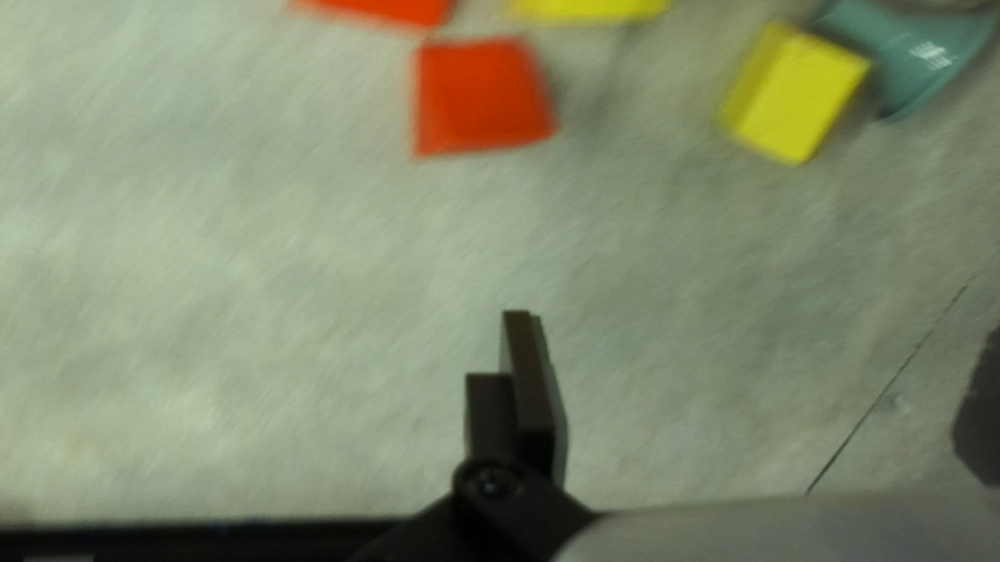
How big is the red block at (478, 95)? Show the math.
Actual size ≈ 4.3 cm
Endpoints: (416, 100), (545, 90)
Size in pixels = √((545 − 416)² + (100 − 90)²) = 129 px
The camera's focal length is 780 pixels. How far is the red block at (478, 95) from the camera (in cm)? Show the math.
Depth = focal length × actual size ÷ size in pixels = 780 × 4.3 ÷ 129 = 26.0 cm
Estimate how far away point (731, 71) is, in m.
0.301
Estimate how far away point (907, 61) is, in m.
0.280
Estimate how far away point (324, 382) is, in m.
0.342
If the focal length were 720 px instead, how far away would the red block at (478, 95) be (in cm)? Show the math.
Depth = focal length × actual size ÷ size in pixels = 720 × 4.3 ÷ 129 = 24.0 cm
